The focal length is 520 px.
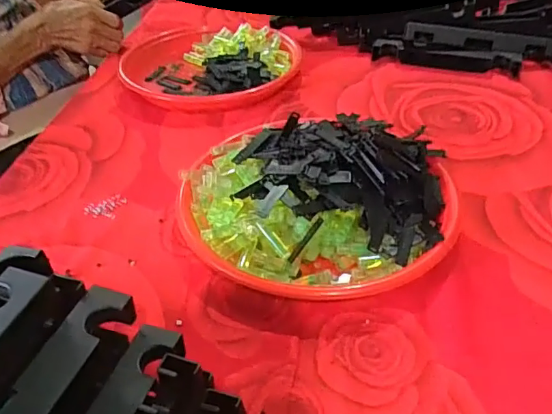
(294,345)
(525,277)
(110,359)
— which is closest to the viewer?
(110,359)

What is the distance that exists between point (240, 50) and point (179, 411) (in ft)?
1.82

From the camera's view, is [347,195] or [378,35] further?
[378,35]

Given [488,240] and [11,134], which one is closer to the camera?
[488,240]

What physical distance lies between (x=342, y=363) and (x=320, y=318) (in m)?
0.04

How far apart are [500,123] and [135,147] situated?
0.42m

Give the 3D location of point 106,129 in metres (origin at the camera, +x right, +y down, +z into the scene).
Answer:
(-0.209, -0.095, 0.625)

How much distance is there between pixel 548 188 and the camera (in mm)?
518

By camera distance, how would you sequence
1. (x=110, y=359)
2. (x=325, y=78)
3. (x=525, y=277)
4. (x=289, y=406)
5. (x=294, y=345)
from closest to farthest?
(x=110, y=359) < (x=289, y=406) < (x=294, y=345) < (x=525, y=277) < (x=325, y=78)

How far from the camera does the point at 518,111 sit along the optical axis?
619 millimetres

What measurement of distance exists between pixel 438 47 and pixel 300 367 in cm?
51.8

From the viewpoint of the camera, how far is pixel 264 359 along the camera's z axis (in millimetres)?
380

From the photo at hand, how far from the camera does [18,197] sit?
1.747 feet

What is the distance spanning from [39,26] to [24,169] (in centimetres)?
30.2

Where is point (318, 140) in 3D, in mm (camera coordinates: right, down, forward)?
(39, -61, 476)

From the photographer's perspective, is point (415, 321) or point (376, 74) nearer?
point (415, 321)

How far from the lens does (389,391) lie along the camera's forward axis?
14.10 inches

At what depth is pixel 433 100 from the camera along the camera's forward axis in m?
0.65

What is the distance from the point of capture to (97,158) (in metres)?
0.58

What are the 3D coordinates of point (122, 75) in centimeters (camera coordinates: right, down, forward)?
(-20.8, -17.8, 69.0)

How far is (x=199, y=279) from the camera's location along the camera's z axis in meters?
0.44

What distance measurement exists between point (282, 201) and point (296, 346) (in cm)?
12.8

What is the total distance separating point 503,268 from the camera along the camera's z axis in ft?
1.45
